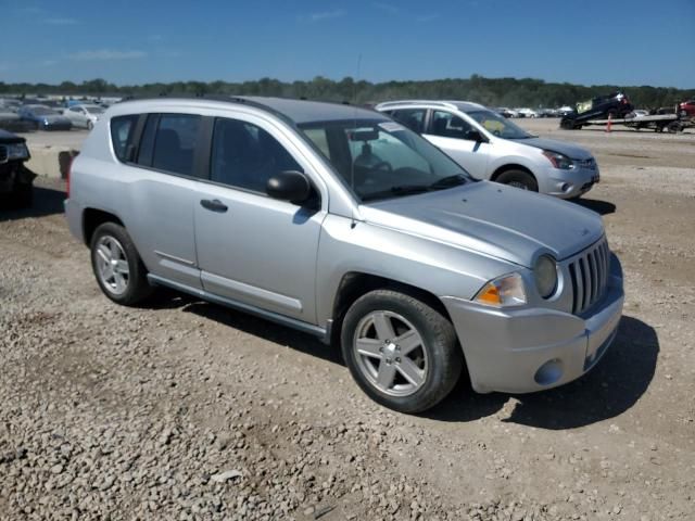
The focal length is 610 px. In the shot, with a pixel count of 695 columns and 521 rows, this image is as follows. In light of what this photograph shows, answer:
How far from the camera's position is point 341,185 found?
373cm

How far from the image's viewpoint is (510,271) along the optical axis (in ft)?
10.4

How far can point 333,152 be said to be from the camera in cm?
399

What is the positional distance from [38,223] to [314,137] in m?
6.31

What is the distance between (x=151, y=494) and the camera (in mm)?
2912

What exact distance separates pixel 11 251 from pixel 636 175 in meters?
13.1

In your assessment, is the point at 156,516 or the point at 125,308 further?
the point at 125,308

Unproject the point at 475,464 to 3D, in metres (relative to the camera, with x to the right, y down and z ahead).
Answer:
(0.67, 1.07, 3.19)

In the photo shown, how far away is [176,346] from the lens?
4562mm

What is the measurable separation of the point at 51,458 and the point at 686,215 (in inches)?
367

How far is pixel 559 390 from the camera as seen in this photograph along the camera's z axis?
394cm

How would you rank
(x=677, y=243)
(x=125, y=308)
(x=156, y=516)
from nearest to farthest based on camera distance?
(x=156, y=516)
(x=125, y=308)
(x=677, y=243)

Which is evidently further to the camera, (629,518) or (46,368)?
(46,368)

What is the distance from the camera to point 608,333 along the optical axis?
365cm

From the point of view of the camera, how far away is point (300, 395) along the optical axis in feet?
12.7

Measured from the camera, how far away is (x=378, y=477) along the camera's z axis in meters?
3.07

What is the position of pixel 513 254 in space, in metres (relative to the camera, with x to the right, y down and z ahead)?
(0.87, -0.03, 3.21)

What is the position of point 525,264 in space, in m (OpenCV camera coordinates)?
(0.93, 0.02, 3.19)

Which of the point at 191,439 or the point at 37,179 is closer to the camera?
the point at 191,439

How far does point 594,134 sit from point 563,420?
1273 inches

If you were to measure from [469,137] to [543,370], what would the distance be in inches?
276

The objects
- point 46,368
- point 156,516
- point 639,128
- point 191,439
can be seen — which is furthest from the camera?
point 639,128

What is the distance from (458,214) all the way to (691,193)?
972 cm
